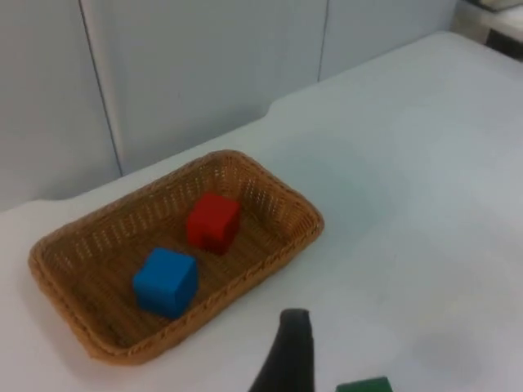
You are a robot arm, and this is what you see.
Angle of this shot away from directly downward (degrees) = 47 degrees
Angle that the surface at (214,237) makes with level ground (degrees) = 87 degrees
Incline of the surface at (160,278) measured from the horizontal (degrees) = 1 degree
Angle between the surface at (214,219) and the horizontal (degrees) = 3 degrees
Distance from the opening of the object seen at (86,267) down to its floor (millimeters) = 56 millimetres
